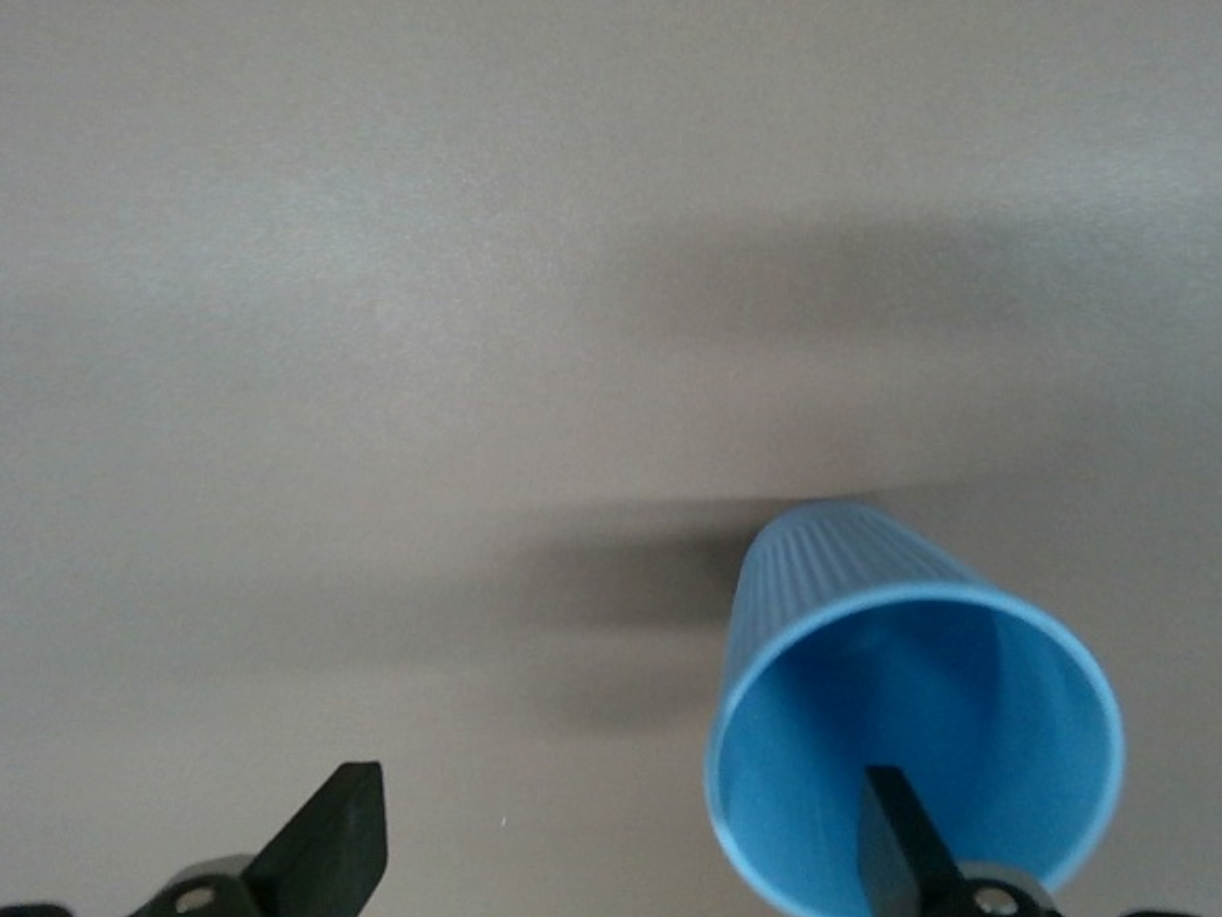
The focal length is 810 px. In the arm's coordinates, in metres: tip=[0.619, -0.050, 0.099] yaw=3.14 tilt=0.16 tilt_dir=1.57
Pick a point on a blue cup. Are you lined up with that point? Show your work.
Blue cup: at (875, 653)
Where the gripper would land: (638, 628)
Gap right in the picture ≈ 0.076 m
Gap up in the picture ≈ -0.009 m
Picture right, in the arm's axes = (cos(yaw), sin(yaw)) = (cos(3.14), sin(3.14)) = (-1.000, 0.002)
Picture up, in the arm's axes = (-sin(yaw), cos(yaw)) = (-0.002, -1.000)
Move = gap right × picture right + gap up × picture up = 0.076 × (-1.000, 0.002) + (-0.009) × (-0.002, -1.000) = (-0.076, 0.009) m
New position = tip + move = (0.619, -0.050) + (-0.076, 0.009) = (0.543, -0.041) m
Length of the move = √((-0.076)² + 0.009²) = 0.077 m
Lined up (within 0.02 m)? 0.077 ≥ 0.02, so no
